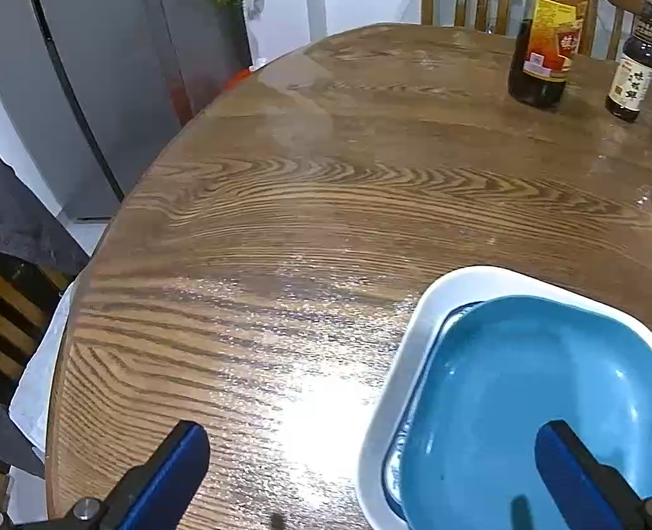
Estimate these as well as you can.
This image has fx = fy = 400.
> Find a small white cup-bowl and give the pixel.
not in view
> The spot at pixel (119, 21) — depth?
809 millimeters
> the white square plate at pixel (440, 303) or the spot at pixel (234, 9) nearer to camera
the white square plate at pixel (440, 303)
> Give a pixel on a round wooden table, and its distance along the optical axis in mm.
(310, 212), 274 millimeters
